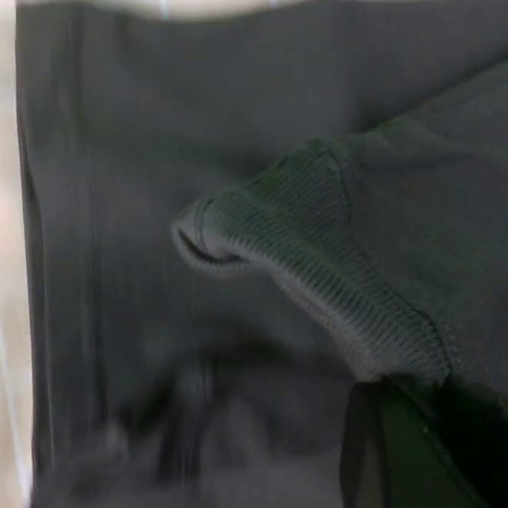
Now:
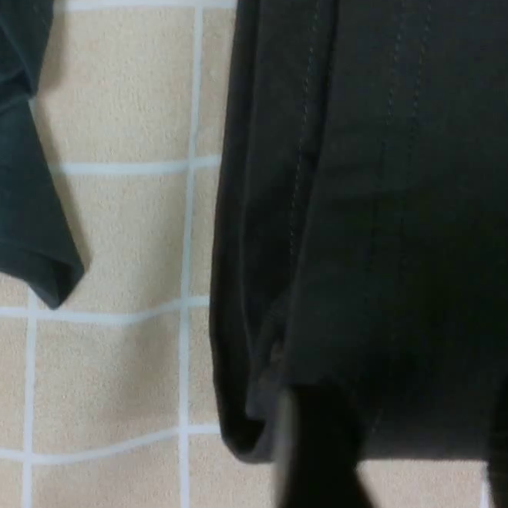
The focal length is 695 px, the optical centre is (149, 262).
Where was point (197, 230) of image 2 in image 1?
[15, 415]
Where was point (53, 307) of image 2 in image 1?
out of view
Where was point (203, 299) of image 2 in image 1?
[30, 463]
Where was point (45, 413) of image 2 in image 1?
out of view
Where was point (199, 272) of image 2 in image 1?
[23, 444]
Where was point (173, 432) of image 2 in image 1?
out of view
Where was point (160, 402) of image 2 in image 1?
out of view
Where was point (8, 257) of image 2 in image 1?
out of view
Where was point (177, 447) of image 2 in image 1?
out of view
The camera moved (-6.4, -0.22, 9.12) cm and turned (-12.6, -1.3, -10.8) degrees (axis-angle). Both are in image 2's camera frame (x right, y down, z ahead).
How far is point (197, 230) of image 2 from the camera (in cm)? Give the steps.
Same point in image 1: (15, 415)
Lens distortion: small
Corrected for the turn = (15, 415) rotated by (12.6, 1.3, 10.8) degrees = (22, 235)
Parallax in x = 22 - 197 = -175 px
Pixels from centre = 22 - 149 = -127 px
Depth = (focal length * move right - pixels from centre * move ahead) / parallax = (695 * (-6.4) - (-127) * 9.12) / (-175) = (-4448 - (-1158.24)) / (-175) = -3289.76 / (-175) = 18.8 cm
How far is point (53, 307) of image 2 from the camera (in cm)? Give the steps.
Same point in image 1: out of view, so can't triangulate
Depth by eye ~ 18.6 cm
